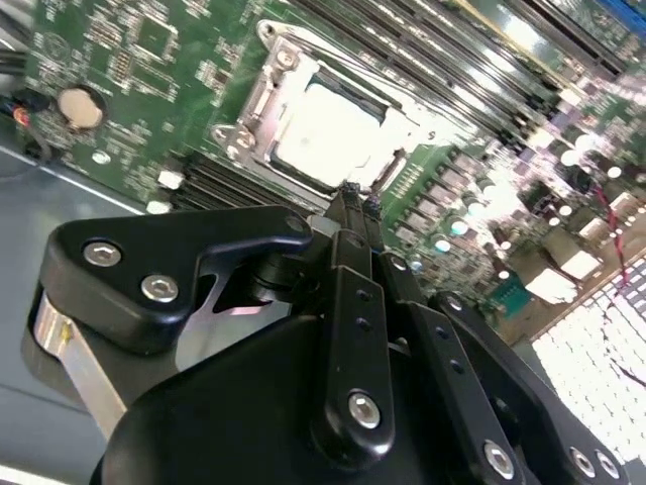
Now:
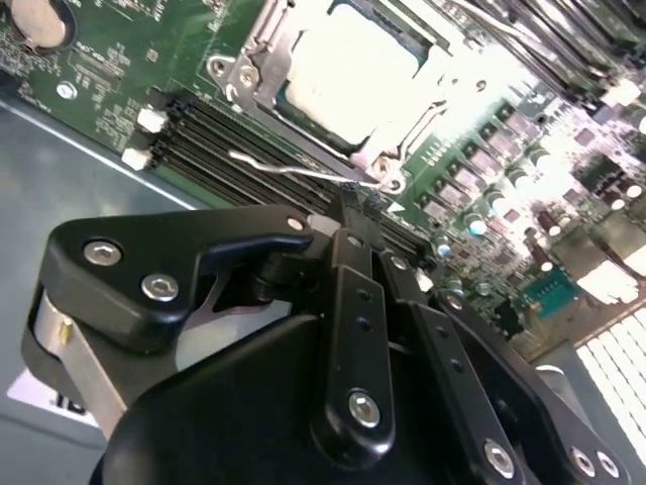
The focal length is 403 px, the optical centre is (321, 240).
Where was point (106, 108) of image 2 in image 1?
[132, 169]
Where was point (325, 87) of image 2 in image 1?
[306, 145]
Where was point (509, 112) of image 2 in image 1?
[457, 154]
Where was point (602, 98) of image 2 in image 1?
[525, 141]
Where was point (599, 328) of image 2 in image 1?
[548, 324]
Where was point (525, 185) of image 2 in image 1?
[477, 209]
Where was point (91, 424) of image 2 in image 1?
hidden
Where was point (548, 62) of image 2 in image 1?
[482, 114]
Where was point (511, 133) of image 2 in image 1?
[460, 170]
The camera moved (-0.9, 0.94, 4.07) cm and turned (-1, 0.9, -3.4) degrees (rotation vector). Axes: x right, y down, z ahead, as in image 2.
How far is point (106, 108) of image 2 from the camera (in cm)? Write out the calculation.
Match in image 1: (132, 169)
Lens distortion: small
Corrected for the turn = (132, 169) rotated by (1, -0.9, 3.4) degrees = (128, 150)
Shift in y = 150 - 108 = 42 px
Pixels from centre = 150 - 240 = -90 px
Depth = (focal length · move down - pixels from centre · move ahead) / shift = (403 · 0.94 - (-90) · 4.07) / 42 = (378.82 - (-366.3)) / 42 = 745.12 / 42 = 17.7 cm
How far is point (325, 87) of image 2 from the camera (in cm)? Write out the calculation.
Match in image 1: (306, 145)
Lens distortion: small
Corrected for the turn = (306, 145) rotated by (1, -0.9, 3.4) degrees = (305, 137)
Shift in y = 137 - 87 = 50 px
Pixels from centre = 137 - 240 = -103 px
Depth = (focal length · move down - pixels from centre · move ahead) / shift = (403 · 0.94 - (-103) · 4.07) / 50 = (378.82 - (-419.21)) / 50 = 798.03 / 50 = 16.0 cm
